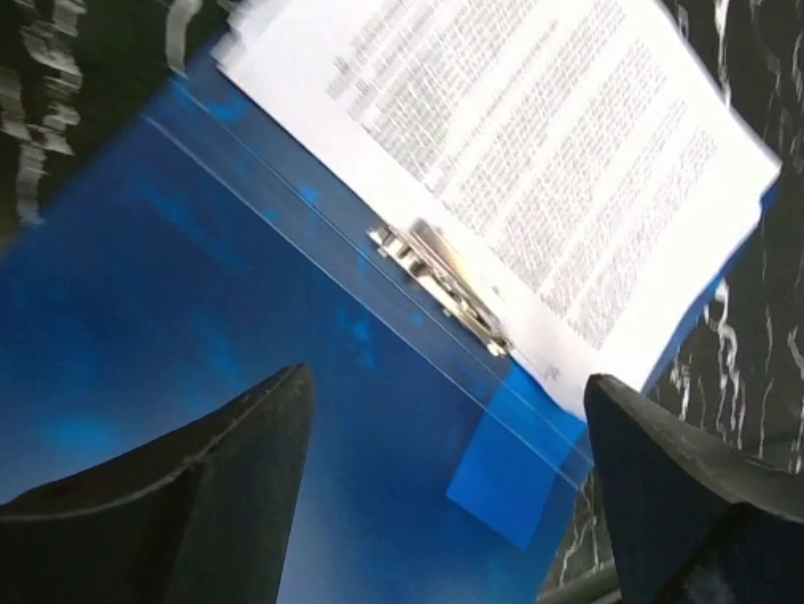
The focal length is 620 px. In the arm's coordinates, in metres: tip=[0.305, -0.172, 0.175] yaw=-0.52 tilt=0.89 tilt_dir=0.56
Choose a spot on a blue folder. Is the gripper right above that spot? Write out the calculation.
Blue folder: pixel (206, 260)
Going straight down, the gripper lands at: (283, 311)
Gap right in the image ≈ -0.033 m
Gap up in the image ≈ 0.024 m
Image right, in the arm's axes = (cos(yaw), sin(yaw)) = (cos(-0.52), sin(-0.52)) = (0.868, -0.497)
Image up, in the arm's axes = (-sin(yaw), cos(yaw)) = (0.497, 0.868)
Move = gap right × image right + gap up × image up = -0.033 × (0.868, -0.497) + 0.024 × (0.497, 0.868) = (-0.017, 0.037) m
New position = tip + move = (0.305, -0.172) + (-0.017, 0.037) = (0.288, -0.135) m
Distance to move = √((-0.017)² + 0.037²) = 0.041 m
Lined up (within 0.02 m)? 0.041 ≥ 0.02, so no
